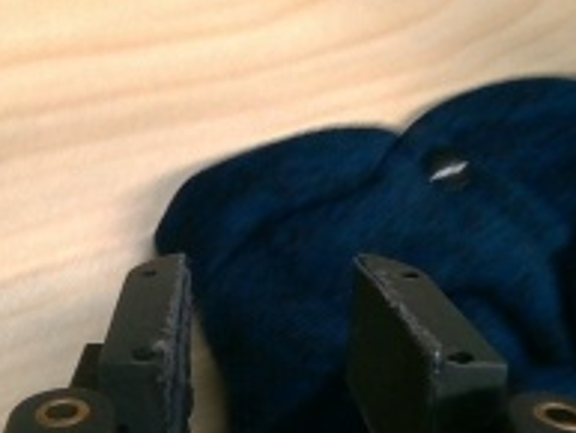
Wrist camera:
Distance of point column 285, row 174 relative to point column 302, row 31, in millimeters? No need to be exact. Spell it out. seventy-six millimetres
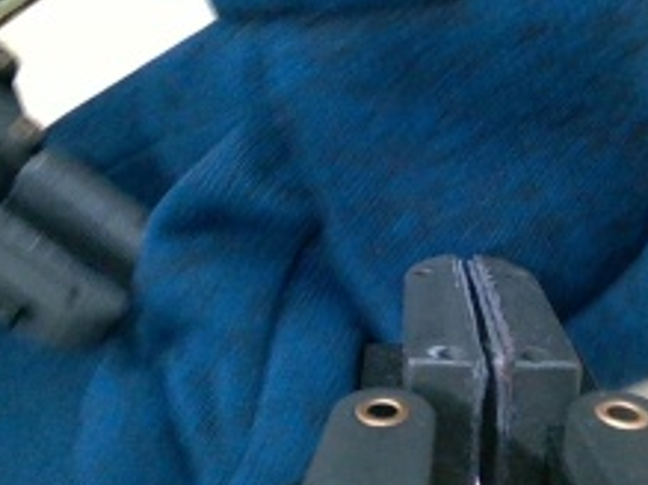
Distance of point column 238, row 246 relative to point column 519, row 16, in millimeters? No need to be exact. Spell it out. eighty-one millimetres
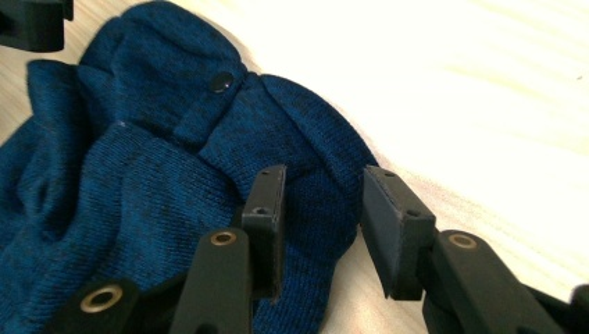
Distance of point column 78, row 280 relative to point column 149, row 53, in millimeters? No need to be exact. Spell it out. one hundred three millimetres
